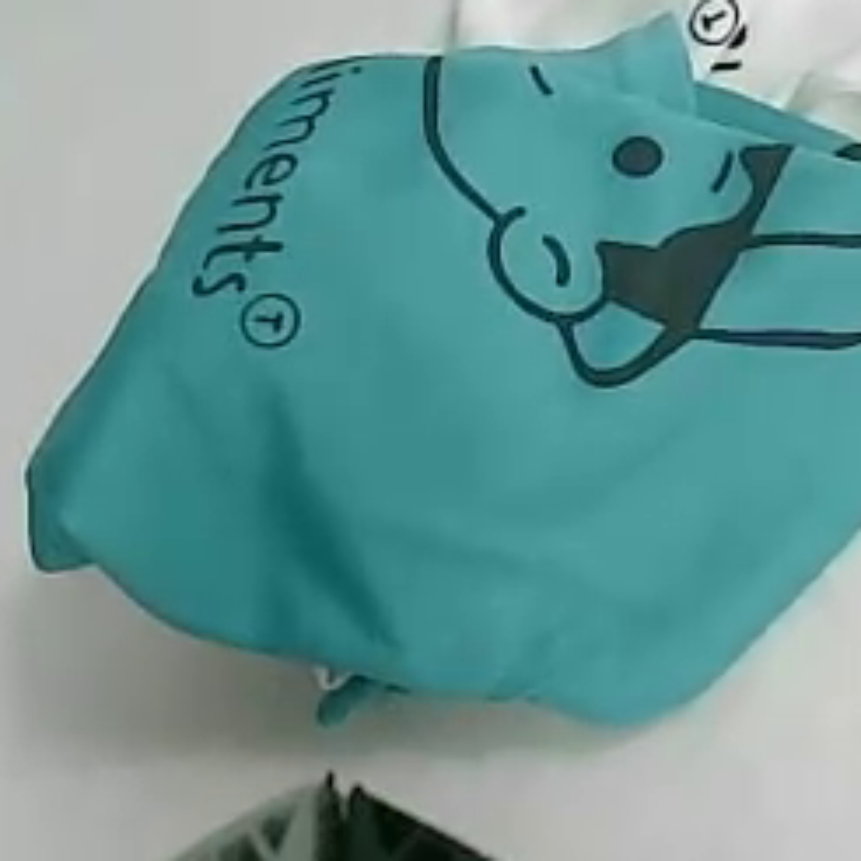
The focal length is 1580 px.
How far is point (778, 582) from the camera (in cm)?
30.8
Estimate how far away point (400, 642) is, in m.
0.313
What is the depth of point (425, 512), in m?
0.308
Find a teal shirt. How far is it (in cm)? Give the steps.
Position in the image: (519, 362)
Opposite edges: (190, 203), (830, 556)
Size in the image = √((830 - 190)² + (556 - 203)²) = 731 px
True size ≈ 15.7 cm
Depth = focal length × true size / size in the image = 1580 × 15.7 / 731 = 33.9 cm
